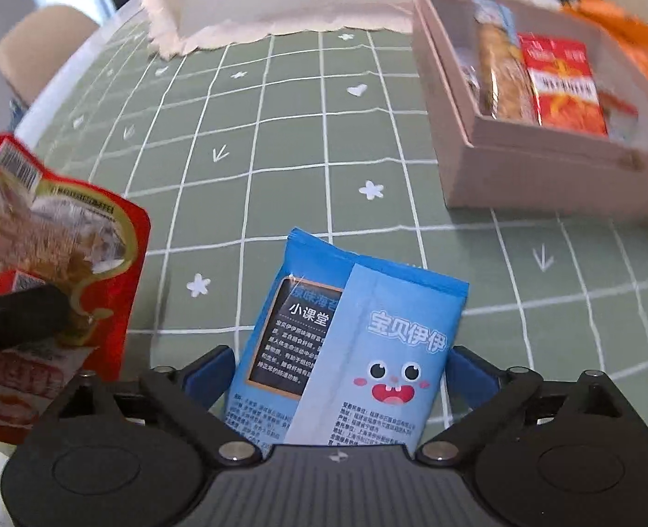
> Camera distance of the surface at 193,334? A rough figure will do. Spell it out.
Seventeen centimetres.
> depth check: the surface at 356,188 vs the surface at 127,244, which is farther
The surface at 356,188.
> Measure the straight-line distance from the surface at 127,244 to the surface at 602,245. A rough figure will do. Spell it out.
Twenty-six centimetres.
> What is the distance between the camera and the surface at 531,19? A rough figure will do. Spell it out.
Twenty-one centimetres.
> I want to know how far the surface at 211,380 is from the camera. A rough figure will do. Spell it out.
Eleven centimetres.
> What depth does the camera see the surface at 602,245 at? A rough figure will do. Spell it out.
Seventeen centimetres.
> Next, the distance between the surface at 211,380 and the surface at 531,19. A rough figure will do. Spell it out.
Thirty-six centimetres.
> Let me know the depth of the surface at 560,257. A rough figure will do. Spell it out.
Seventeen centimetres.
